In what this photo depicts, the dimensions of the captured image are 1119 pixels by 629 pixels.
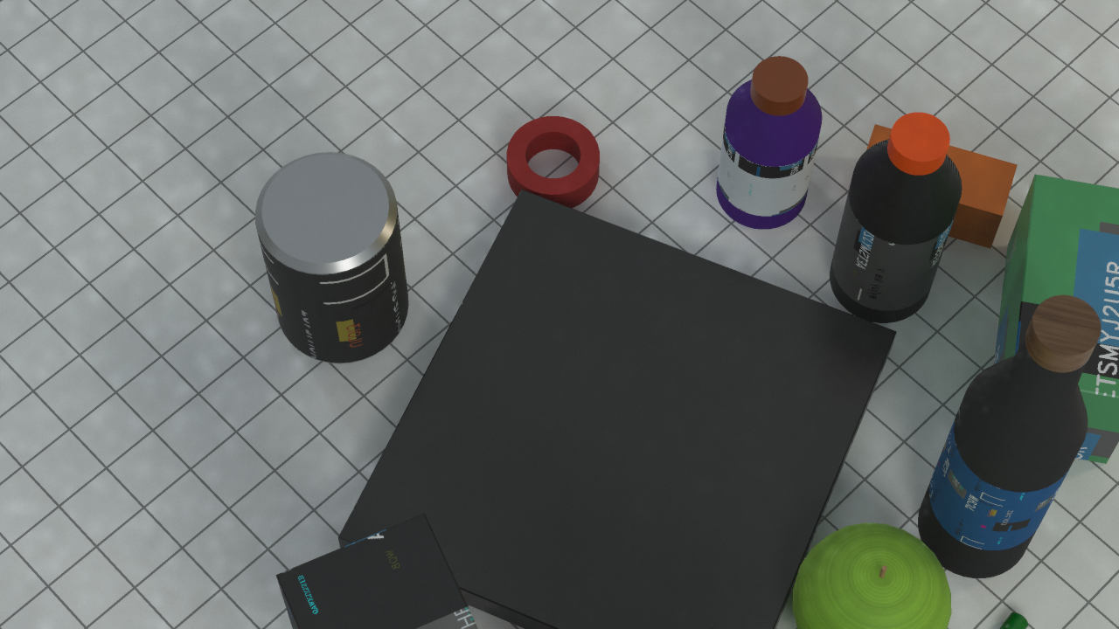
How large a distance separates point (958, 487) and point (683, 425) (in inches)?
6.38

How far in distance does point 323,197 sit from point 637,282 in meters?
0.19

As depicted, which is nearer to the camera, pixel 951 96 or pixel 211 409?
pixel 211 409

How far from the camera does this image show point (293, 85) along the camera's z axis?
1266 millimetres

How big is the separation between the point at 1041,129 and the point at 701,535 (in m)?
0.34

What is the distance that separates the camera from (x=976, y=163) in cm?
119.9

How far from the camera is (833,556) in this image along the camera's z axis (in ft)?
3.46

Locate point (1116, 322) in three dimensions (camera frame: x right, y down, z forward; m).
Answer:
(0.291, 0.004, 1.103)

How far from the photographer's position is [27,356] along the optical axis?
1.18 metres

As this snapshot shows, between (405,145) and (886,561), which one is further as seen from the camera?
(405,145)

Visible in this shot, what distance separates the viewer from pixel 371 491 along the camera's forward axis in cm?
111.9

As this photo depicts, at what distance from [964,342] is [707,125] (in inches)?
7.92

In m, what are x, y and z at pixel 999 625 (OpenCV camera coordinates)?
(0.230, 0.163, 1.107)

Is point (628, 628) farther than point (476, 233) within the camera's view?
No

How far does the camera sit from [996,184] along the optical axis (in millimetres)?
1192

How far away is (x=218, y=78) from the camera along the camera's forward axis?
1.27 metres

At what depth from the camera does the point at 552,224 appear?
1.20 meters

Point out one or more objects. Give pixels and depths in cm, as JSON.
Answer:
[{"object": "bottle", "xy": [768, 146], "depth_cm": 114.8}]
